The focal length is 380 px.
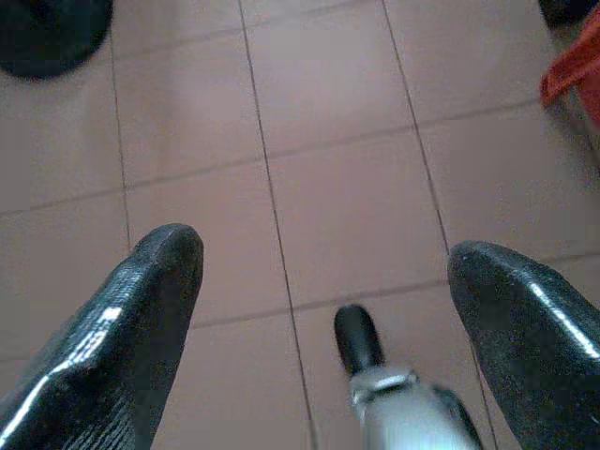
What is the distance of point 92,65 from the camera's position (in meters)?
0.873

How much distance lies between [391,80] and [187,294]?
2.517 feet

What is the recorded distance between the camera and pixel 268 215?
738 millimetres

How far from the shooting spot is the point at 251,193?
751mm

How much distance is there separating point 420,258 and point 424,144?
0.712 feet

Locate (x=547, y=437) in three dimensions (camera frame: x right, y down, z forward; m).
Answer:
(0.041, 0.036, 0.065)

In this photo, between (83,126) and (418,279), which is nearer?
(418,279)

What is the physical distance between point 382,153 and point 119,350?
0.714m

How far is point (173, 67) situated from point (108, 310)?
896mm

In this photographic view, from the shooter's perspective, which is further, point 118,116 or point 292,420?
point 118,116

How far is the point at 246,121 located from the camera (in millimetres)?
785

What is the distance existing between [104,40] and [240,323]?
28.24 inches

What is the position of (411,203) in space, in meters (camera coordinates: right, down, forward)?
(0.199, -0.039, 0.710)

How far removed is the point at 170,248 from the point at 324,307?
624 mm

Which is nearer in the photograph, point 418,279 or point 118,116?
point 418,279

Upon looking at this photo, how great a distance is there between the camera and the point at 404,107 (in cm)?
74.8

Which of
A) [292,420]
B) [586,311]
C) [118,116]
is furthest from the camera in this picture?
[118,116]

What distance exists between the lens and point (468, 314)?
0.308 ft

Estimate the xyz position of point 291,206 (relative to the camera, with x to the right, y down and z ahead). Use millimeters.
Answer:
(-24, -35, 734)

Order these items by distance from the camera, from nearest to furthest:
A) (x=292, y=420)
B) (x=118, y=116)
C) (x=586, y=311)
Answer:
(x=586, y=311) < (x=292, y=420) < (x=118, y=116)

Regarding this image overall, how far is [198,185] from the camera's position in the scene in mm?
771

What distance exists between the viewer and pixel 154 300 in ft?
0.228

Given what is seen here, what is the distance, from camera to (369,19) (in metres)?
0.795
